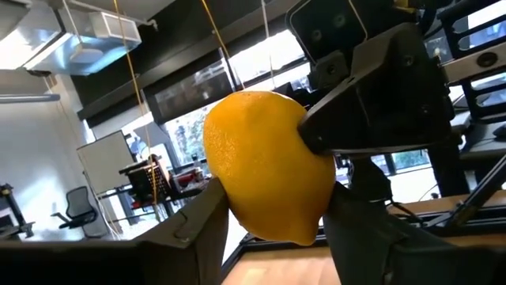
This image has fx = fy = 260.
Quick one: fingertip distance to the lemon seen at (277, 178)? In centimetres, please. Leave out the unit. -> 2.5
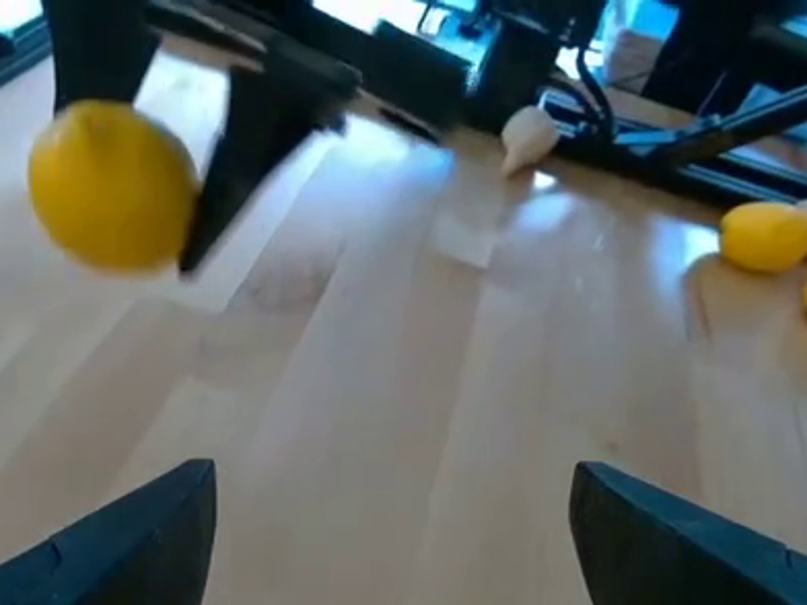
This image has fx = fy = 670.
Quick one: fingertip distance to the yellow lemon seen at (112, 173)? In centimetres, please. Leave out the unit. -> 14.3
